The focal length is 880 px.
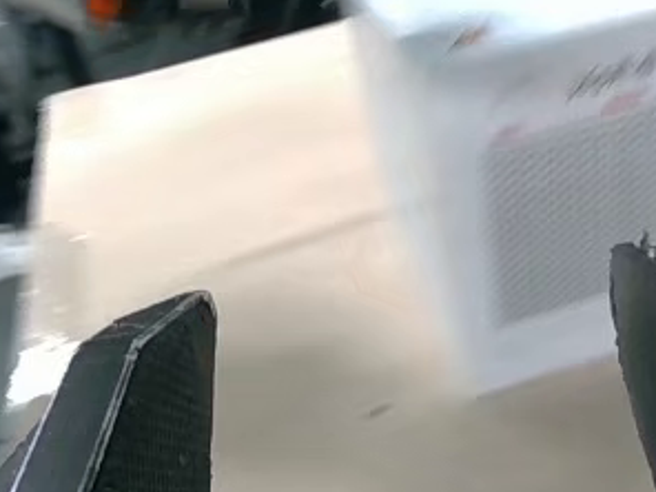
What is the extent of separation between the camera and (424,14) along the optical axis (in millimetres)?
276

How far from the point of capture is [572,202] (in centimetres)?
29.7

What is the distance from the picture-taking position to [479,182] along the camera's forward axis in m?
0.286

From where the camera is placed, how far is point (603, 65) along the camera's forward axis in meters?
0.274

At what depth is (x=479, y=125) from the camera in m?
0.275

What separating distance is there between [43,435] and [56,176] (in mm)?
528

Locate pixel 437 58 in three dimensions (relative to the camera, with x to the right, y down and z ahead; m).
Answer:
(0.032, -0.055, 0.258)

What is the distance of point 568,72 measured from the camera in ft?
0.895

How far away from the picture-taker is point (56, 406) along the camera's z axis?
0.071 m

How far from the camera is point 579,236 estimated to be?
1.000ft

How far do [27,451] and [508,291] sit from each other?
0.259 meters

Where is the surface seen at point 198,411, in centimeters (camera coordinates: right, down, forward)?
(-1.4, 1.7, 9.1)

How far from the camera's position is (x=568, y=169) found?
0.290 m

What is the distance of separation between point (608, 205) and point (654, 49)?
54mm

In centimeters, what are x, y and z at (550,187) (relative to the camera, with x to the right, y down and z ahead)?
(7.4, -1.9, 29.2)
